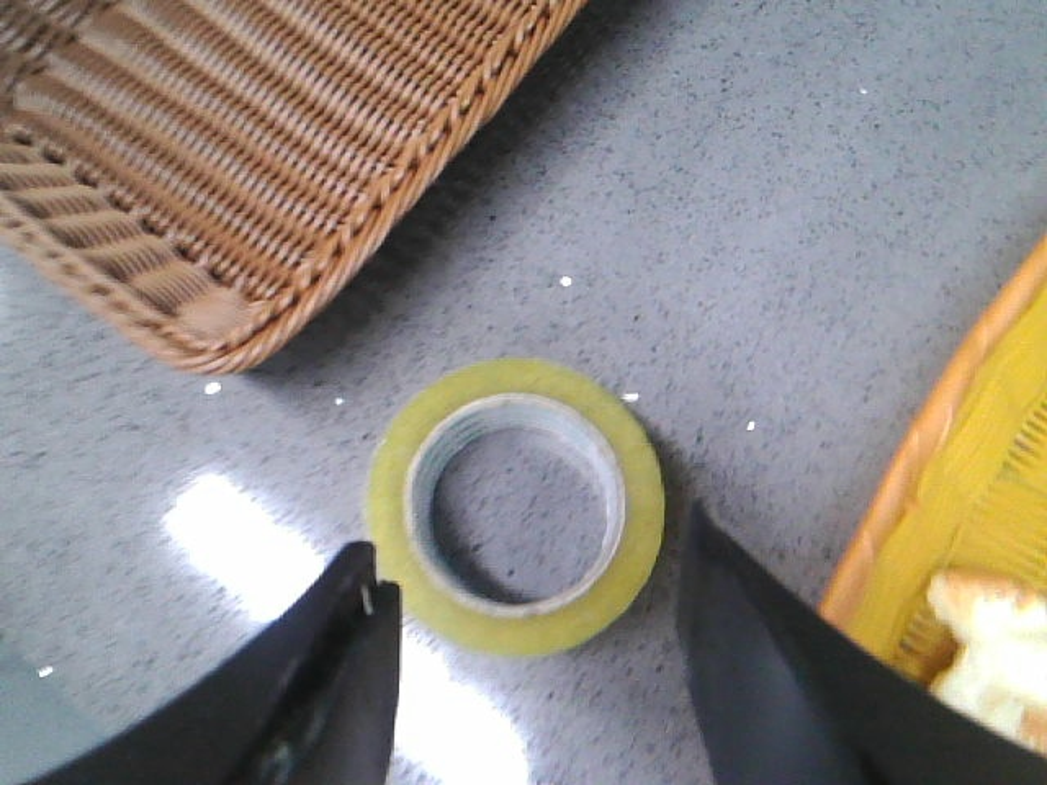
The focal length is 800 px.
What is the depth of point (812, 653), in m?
0.08
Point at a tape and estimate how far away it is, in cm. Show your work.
Pixel: (499, 393)
Endpoints: (367, 506), (663, 506)
Span in pixels = 663 - 367 = 296 px
Physical span ≈ 10.9 cm
Distance = focal length × physical span / span in pixels = 800 × 10.9 / 296 = 29.5 cm
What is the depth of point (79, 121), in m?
0.38
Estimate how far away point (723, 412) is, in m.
0.35
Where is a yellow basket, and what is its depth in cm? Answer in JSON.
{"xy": [961, 499], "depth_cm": 31.3}
